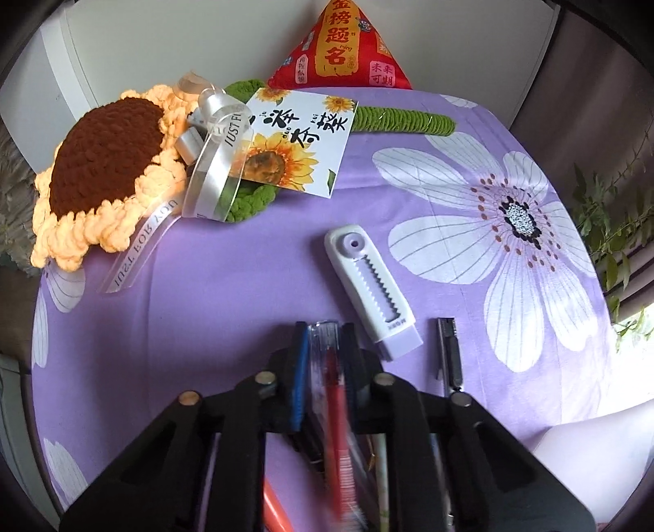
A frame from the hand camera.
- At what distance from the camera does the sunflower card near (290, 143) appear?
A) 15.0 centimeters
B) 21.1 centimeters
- A
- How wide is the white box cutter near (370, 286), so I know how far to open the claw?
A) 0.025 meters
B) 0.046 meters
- A
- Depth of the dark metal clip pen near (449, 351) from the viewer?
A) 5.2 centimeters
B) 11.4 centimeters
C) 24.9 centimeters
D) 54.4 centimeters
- B
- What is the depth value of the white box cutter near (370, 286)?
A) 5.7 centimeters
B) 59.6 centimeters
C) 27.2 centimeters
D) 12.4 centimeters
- D
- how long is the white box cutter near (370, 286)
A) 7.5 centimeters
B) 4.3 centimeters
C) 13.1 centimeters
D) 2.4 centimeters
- A
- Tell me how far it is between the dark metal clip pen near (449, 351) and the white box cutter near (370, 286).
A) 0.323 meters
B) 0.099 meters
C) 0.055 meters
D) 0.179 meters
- C
